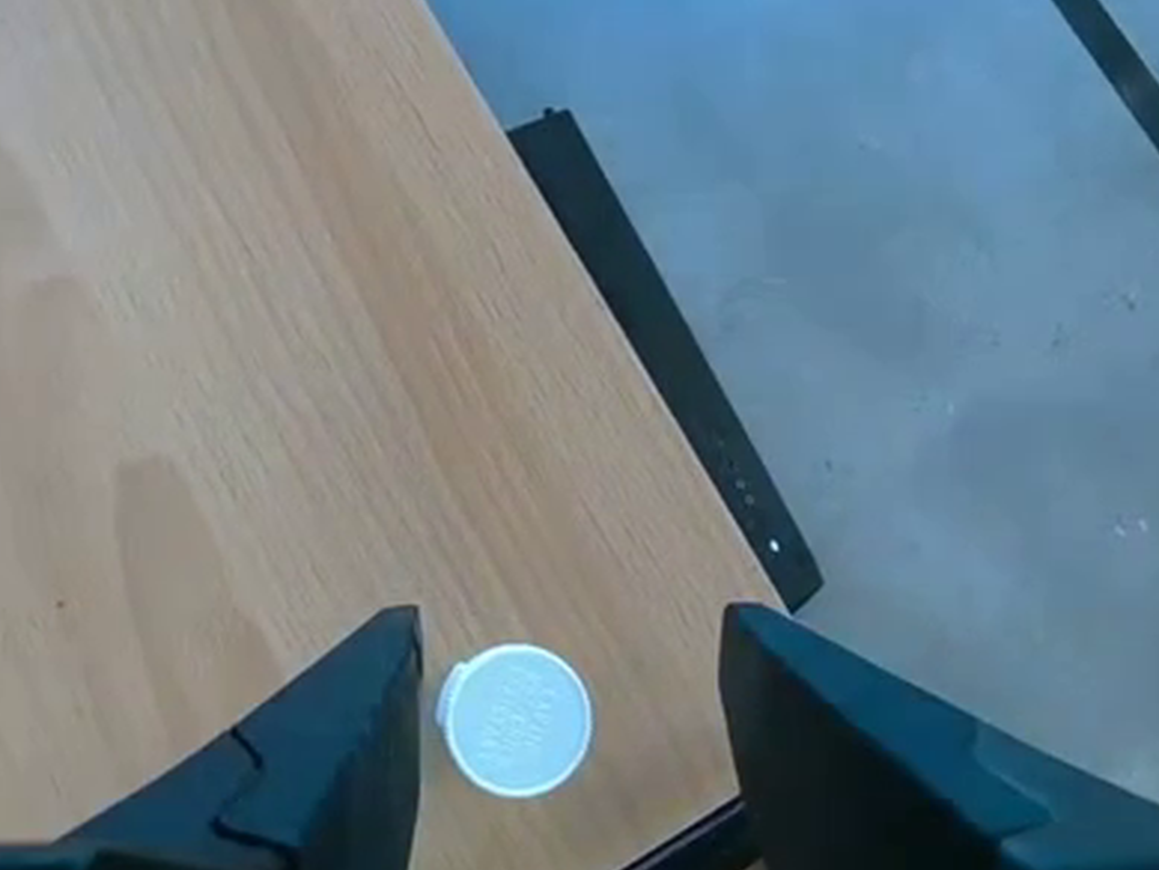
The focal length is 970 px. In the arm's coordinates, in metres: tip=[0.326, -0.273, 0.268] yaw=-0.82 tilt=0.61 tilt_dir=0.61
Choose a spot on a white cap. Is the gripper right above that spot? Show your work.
White cap: pixel (513, 701)
Going straight down, the gripper lands at: (523, 669)
Error right in the picture: about -0.001 m
Error up in the picture: about -0.006 m
Picture right, in the arm's axes = (cos(yaw), sin(yaw)) = (cos(-0.82), sin(-0.82)) = (0.682, -0.731)
Picture up, in the arm's axes = (-sin(yaw), cos(yaw)) = (0.731, 0.682)
Move = error right * picture right + error up * picture up = -0.001 * (0.682, -0.731) + (-0.006) * (0.731, 0.682) = (-0.005, -0.003) m
Target = tip + move = (0.326, -0.273) + (-0.005, -0.003) = (0.321, -0.276) m
Distance to move = sqrt((-0.005)^2 + (-0.003)^2) = 0.006 m
Lined up (within 0.02 m)? 0.006 < 0.02, so yes
